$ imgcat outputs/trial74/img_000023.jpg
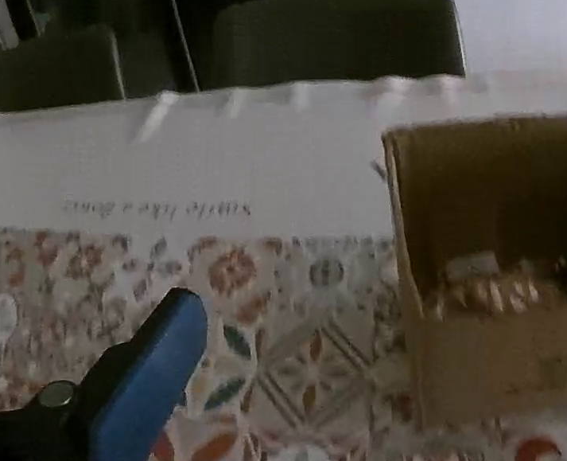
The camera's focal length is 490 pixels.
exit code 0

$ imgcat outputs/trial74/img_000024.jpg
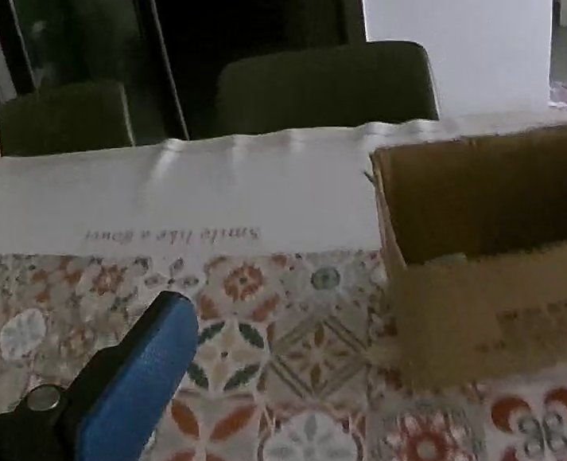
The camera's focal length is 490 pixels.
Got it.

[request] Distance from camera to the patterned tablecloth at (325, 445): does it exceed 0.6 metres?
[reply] no
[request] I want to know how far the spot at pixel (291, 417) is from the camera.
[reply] 0.39 metres
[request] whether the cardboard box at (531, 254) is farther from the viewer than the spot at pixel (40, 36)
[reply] no
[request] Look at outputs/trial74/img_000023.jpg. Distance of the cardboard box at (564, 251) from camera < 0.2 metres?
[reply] no
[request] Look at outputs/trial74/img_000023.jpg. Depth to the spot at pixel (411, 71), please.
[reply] 0.64 metres
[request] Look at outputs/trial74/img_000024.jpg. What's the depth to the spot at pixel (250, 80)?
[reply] 0.78 metres
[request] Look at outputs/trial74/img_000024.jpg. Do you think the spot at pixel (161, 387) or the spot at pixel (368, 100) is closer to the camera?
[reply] the spot at pixel (161, 387)
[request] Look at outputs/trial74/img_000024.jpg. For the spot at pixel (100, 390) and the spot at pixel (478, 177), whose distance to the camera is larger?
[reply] the spot at pixel (478, 177)
